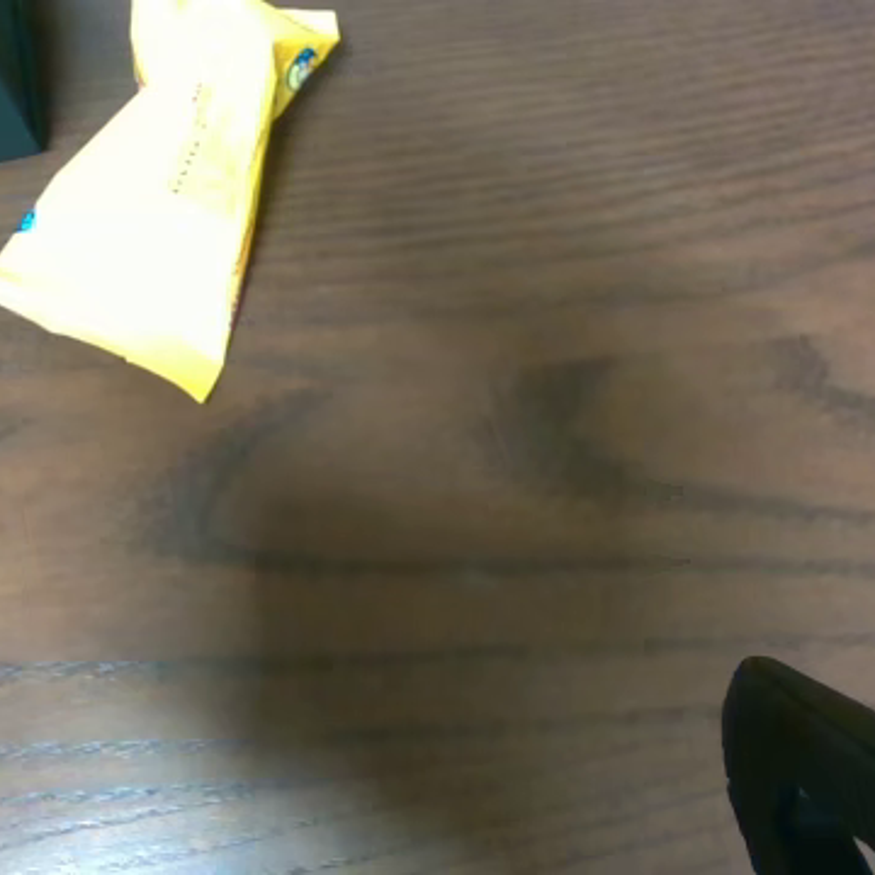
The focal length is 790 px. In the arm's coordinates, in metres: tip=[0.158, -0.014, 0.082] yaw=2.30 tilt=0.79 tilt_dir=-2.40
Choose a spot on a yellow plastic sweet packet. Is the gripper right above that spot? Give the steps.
Yellow plastic sweet packet: at (120, 268)
Going straight down, the gripper lands at: (329, 726)
Offset right in the image ≈ -0.055 m
Offset up in the image ≈ 0.110 m
Image right, in the arm's axes = (cos(yaw), sin(yaw)) = (cos(2.30), sin(2.30)) = (-0.666, 0.746)
Image up, in the arm's axes = (-sin(yaw), cos(yaw)) = (-0.746, -0.666)
Move = offset right × image right + offset up × image up = -0.055 × (-0.666, 0.746) + 0.110 × (-0.746, -0.666) = (-0.045, -0.114) m
Target = tip + move = (0.158, -0.014) + (-0.045, -0.114) = (0.113, -0.128) m
Length of the move = √((-0.045)² + (-0.114)²) = 0.123 m
Lined up (within 0.02 m)? 0.123 ≥ 0.02, so no
